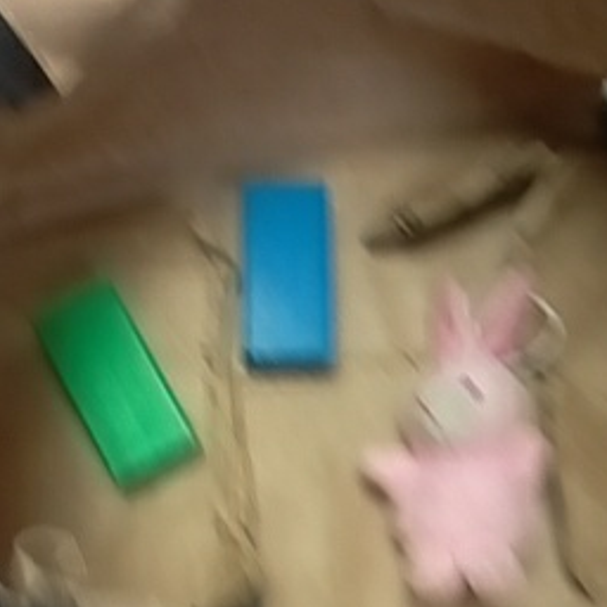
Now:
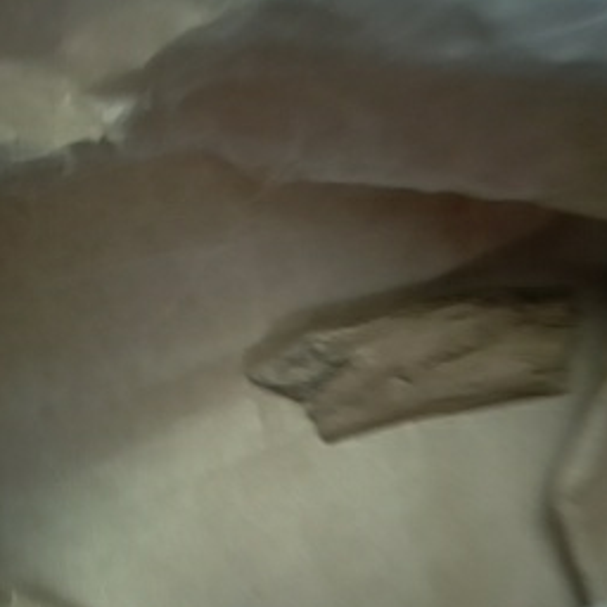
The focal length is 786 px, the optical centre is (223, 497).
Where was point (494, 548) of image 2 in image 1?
[473, 281]
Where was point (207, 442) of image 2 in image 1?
[318, 184]
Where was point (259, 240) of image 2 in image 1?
[377, 63]
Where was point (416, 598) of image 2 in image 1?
[420, 300]
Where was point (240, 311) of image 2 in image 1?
[356, 107]
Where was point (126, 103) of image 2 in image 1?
out of view
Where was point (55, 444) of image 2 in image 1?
[231, 161]
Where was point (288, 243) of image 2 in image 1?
[392, 70]
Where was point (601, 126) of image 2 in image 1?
out of view
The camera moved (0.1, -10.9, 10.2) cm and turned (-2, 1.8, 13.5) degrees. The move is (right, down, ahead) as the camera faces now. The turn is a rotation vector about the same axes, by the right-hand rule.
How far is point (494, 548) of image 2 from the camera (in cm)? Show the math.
Same point in image 1: (473, 281)
Lens distortion: small
Without the rotation = (473, 281) rotated by (2, -1.8, -13.5) degrees = (389, 203)
Disparity in y = 203 - 548 = -345 px
Pixels from centre = 203 - 497 = -294 px
Depth = (focal length · move down - pixels from centre · move ahead) / disparity = (786 · (-10.9) - (-294) · 10.2) / (-345) = (-8567.4 - (-2998.8)) / (-345) = -5568.6 / (-345) = 16.1 cm
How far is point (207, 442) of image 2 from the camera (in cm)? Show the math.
Same point in image 1: (318, 184)
Lens distortion: small
Without the rotation = (318, 184) rotated by (2, -1.8, -13.5) degrees = (215, 142)
Disparity in y = 142 - 442 = -300 px
Pixels from centre = 142 - 497 = -355 px
Depth = (focal length · move down - pixels from centre · move ahead) / disparity = (786 · (-10.9) - (-355) · 10.2) / (-300) = (-8567.4 - (-3621)) / (-300) = -4946.4 / (-300) = 16.5 cm
